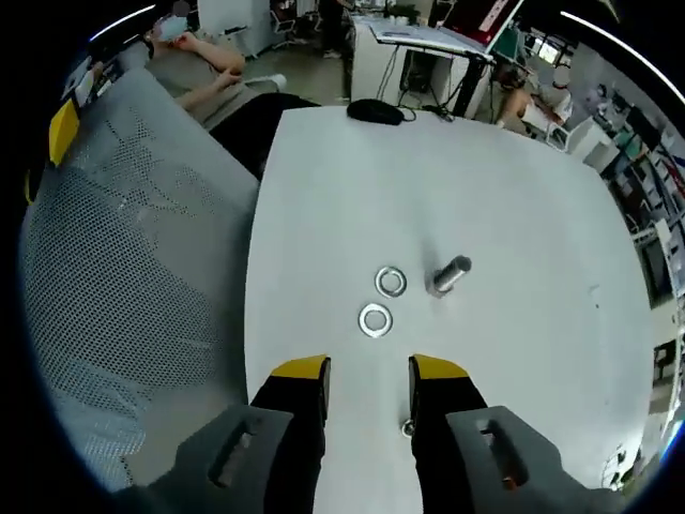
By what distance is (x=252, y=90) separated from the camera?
2.158ft

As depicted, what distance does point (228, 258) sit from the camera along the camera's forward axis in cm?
26.2

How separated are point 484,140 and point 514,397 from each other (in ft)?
1.618

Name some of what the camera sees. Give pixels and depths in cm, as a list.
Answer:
- white counter (514,181): 35.5 cm
- threaded stud (450,276): 21.3 cm

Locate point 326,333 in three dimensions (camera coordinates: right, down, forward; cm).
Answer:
(-3.3, 8.0, 22.7)

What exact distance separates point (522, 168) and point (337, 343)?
1.666ft

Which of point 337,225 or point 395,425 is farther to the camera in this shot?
point 337,225

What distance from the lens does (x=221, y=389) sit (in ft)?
0.645

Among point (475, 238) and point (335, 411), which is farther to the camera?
point (475, 238)

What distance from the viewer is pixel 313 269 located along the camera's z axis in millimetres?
256

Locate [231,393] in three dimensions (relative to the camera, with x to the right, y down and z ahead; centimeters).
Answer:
(-15.4, 16.5, 20.7)

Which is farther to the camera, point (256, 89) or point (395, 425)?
point (256, 89)

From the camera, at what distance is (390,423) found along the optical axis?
0.189 m

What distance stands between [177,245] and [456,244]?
13.31 inches

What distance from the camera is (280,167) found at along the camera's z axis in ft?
1.055

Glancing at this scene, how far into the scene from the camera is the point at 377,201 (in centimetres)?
30.1

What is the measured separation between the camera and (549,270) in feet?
0.909

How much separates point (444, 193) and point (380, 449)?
0.350 metres
